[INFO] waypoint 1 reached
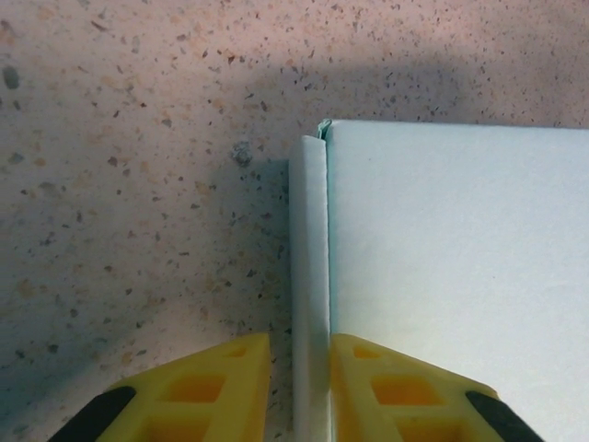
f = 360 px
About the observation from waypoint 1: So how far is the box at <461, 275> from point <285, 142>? Around 7.5 centimetres
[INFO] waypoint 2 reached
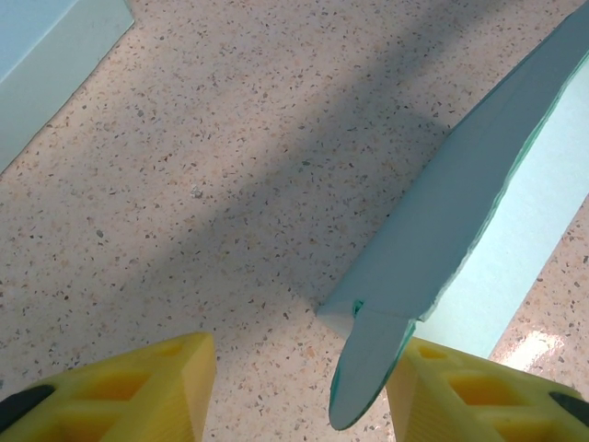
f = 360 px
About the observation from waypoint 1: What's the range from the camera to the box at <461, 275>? Around 11.5 centimetres
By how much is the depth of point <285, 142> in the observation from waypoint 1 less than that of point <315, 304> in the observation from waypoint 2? 7.9 centimetres
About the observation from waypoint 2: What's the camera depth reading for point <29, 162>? Around 23.1 centimetres
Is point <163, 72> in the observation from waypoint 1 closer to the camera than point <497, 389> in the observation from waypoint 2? No
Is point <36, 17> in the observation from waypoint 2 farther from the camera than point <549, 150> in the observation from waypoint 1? Yes
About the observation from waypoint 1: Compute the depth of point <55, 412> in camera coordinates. Around 9.1 centimetres
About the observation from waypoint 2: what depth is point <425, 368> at Around 7.1 centimetres
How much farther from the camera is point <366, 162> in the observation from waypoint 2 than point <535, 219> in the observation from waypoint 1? 11.5 centimetres
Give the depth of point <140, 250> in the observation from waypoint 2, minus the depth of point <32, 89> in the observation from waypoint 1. 12.7 centimetres
